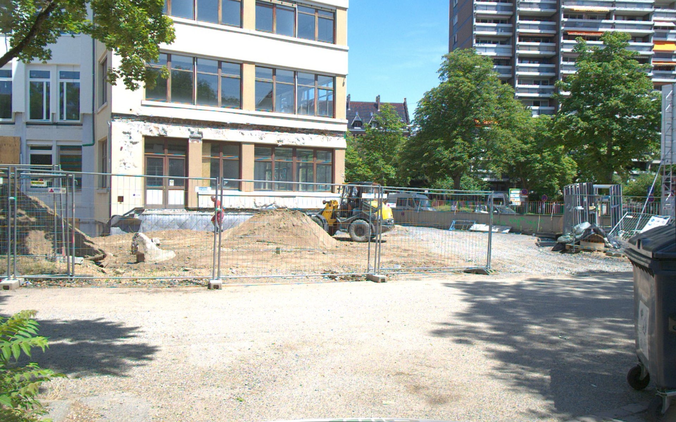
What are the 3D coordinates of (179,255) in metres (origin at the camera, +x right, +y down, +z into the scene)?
(-4.64, 1.28, 16.05)

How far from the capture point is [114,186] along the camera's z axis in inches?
1090

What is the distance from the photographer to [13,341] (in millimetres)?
3253

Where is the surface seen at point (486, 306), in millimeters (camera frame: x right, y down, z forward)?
(2361, 1552, 9385)

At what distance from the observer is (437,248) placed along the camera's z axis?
72.4 feet

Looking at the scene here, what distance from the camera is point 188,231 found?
24065mm

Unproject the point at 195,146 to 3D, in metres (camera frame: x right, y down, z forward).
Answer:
(-7.74, -3.04, 29.78)

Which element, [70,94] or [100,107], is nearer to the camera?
[100,107]

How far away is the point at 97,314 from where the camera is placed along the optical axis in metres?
8.11

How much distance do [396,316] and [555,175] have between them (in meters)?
56.4

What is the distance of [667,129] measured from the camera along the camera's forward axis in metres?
25.9

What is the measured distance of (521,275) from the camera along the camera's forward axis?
14.0 meters

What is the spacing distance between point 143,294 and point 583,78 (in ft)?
99.3

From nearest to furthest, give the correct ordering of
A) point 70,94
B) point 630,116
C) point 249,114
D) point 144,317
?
point 144,317 < point 249,114 < point 630,116 < point 70,94

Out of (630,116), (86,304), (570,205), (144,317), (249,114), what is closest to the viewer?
(144,317)

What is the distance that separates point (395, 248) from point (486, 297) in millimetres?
11300

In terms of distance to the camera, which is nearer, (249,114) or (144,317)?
(144,317)

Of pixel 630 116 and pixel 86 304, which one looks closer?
pixel 86 304

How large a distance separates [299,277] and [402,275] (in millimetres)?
2550

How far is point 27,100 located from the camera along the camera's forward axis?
3265cm

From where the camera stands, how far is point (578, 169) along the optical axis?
66.5 metres

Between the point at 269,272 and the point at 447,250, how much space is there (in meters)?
9.82

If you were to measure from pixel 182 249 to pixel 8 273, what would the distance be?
851 centimetres
